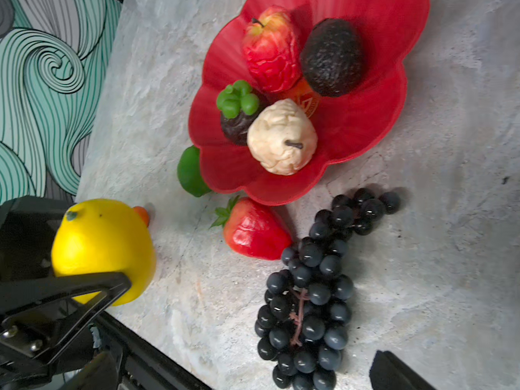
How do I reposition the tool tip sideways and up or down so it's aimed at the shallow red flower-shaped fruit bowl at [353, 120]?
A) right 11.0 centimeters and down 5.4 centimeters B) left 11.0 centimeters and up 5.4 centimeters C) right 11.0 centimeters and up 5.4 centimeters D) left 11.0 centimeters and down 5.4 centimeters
C
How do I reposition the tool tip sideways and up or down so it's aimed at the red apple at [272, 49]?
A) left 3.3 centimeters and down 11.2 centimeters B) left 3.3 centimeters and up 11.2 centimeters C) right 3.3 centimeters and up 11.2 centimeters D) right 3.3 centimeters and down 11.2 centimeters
C
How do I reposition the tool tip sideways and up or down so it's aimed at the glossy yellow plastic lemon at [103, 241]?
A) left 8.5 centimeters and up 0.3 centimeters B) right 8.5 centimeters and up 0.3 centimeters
A
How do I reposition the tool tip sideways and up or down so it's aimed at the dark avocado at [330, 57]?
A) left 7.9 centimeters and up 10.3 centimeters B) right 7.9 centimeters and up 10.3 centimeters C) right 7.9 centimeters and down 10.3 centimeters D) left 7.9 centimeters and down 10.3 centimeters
B
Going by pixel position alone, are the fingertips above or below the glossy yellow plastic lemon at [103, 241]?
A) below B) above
A
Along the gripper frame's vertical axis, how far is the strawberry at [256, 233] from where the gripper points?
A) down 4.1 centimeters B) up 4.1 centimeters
A
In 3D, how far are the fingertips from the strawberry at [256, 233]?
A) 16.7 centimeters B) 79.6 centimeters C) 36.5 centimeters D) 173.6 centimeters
A
